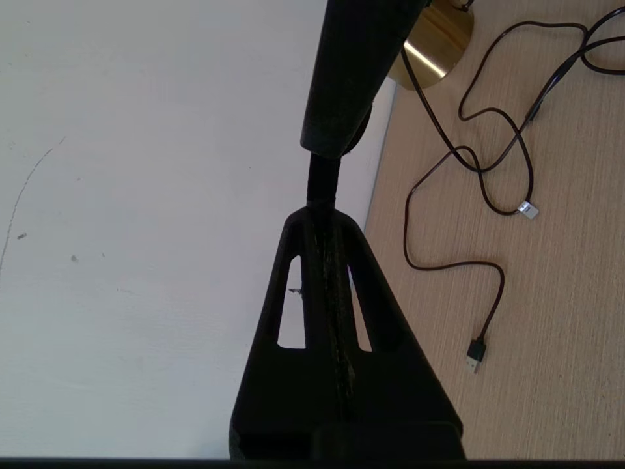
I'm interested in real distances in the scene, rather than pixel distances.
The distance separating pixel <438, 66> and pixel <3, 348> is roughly 21.6 in.
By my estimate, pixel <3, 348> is 13.5 in from the camera.
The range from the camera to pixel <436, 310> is 18.0 in.
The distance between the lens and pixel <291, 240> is 4.7 in.
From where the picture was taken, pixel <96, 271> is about 15.3 in away.
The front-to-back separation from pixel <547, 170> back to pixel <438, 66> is 5.0 in.
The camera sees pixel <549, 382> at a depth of 13.9 in.
